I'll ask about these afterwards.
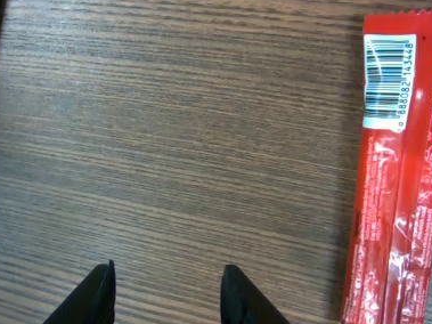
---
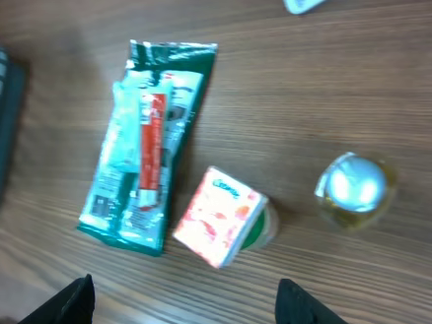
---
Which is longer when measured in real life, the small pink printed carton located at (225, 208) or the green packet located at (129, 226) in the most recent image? green packet
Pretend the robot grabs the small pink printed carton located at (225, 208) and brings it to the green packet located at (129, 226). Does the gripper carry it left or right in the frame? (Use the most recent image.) left
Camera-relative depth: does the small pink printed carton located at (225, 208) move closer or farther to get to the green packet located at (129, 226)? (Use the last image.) farther
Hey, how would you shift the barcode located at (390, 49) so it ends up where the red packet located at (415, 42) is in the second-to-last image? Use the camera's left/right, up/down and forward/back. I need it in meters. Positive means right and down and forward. 0.007, -0.002, -0.003
